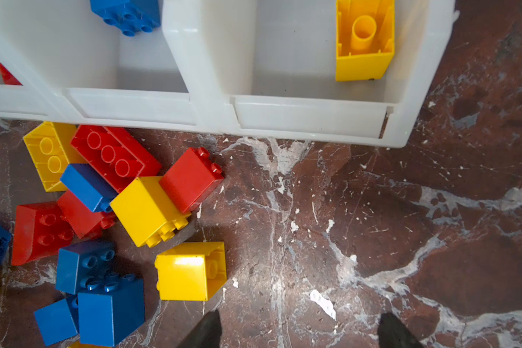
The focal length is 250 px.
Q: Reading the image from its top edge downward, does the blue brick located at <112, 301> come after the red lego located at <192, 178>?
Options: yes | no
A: yes
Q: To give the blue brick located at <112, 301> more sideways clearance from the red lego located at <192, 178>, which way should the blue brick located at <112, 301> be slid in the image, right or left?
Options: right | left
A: left
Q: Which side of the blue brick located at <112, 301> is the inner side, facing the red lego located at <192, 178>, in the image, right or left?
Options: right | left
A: right
